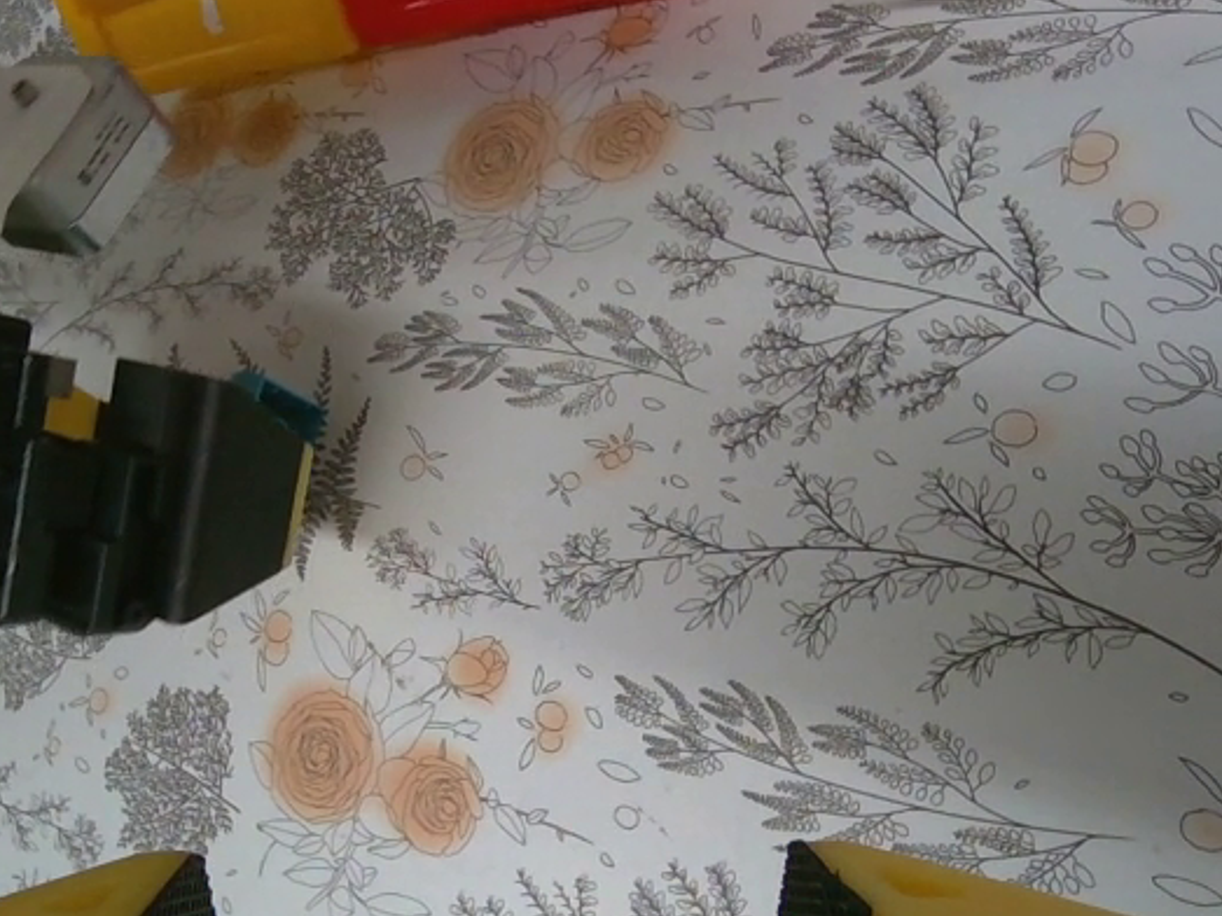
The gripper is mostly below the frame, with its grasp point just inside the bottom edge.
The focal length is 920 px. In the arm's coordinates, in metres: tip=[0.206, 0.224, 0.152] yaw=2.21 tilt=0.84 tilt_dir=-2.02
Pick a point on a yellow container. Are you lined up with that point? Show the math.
Yellow container: at (181, 33)
Where the gripper would land if lowered vertically: (771, 838)
Error right in the image ≈ -0.163 m
Error up in the image ≈ 0.270 m
Image right, in the arm's axes = (cos(yaw), sin(yaw)) = (cos(2.21), sin(2.21)) = (-0.597, 0.803)
Image up, in the arm's axes = (-sin(yaw), cos(yaw)) = (-0.803, -0.597)
Move = error right · image right + error up · image up = -0.163 · (-0.597, 0.803) + 0.270 · (-0.803, -0.597) = (-0.119, -0.292) m
New position = tip + move = (0.206, 0.224) + (-0.119, -0.292) = (0.087, -0.068) m
Distance to move = √((-0.119)² + (-0.292)²) = 0.315 m
Lined up (within 0.02 m)? 0.315 ≥ 0.02, so no
